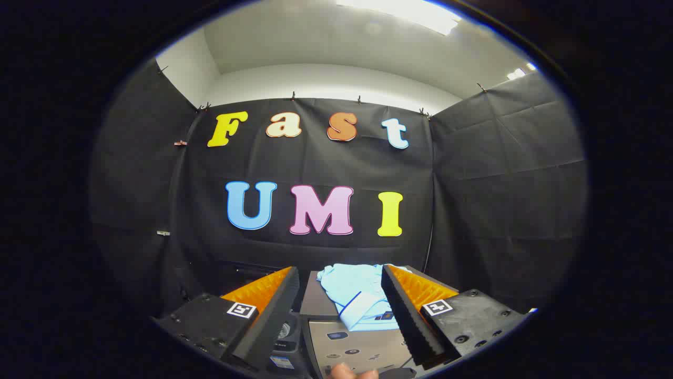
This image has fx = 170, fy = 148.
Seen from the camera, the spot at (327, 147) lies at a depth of 1.016 meters.
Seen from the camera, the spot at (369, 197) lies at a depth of 1.010 meters.
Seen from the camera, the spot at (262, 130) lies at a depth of 0.965 meters.
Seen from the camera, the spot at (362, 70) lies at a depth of 1.497 meters.
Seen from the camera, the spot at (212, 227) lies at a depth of 0.828 meters.
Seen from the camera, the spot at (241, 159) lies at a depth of 0.919 meters.
